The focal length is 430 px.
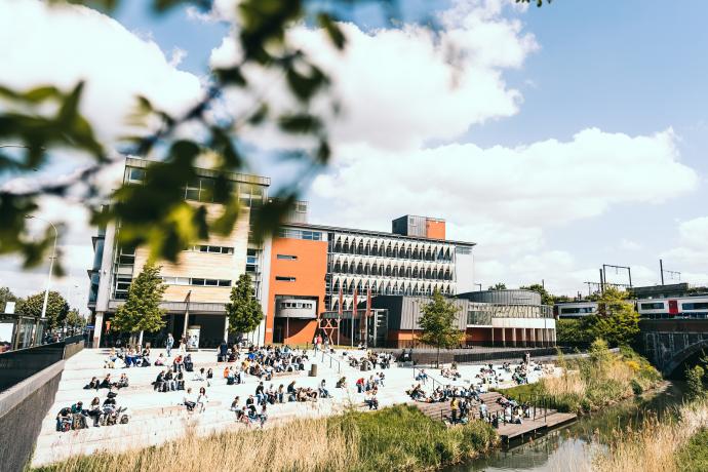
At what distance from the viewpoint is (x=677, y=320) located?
2222 inches

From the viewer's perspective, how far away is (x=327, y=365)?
37625 millimetres

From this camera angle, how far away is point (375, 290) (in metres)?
75.0

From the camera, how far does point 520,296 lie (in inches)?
2852

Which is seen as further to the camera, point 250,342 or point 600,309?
point 600,309

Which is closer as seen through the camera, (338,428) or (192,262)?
(338,428)

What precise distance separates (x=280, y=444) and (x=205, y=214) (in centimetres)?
1613

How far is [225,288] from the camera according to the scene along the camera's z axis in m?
50.6

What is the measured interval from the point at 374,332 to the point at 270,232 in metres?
60.3

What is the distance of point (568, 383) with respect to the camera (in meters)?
35.2

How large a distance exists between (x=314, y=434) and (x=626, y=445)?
13.1 metres

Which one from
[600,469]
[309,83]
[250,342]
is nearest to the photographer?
[309,83]

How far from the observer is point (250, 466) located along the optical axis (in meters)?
13.7

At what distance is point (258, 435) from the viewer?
16.4 metres

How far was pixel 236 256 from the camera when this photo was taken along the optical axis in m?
51.4

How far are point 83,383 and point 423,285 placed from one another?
59857 mm

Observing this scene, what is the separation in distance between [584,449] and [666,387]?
34235 millimetres

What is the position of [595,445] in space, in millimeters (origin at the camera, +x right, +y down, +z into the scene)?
(11647, 10114, 20875)

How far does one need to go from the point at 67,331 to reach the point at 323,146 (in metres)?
84.2

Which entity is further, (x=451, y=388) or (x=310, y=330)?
(x=310, y=330)

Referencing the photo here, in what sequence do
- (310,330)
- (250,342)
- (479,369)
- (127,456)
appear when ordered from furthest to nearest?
1. (310,330)
2. (250,342)
3. (479,369)
4. (127,456)

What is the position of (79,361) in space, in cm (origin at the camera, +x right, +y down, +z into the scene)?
(-2034, 931, 3209)

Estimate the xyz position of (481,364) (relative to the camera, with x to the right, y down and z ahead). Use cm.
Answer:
(1336, 1346, 4528)
